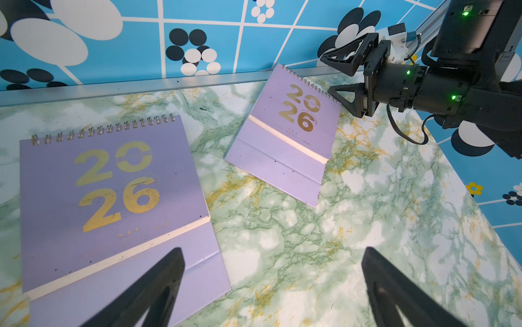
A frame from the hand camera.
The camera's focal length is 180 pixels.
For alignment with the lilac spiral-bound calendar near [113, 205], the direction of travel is left.
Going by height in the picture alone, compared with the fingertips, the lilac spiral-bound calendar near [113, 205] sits higher.
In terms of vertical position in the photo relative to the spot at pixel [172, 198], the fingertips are further down.
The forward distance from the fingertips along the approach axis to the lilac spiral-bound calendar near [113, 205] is 8.2 cm.
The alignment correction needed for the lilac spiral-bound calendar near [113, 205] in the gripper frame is 16.0 cm left and 4.0 cm down.
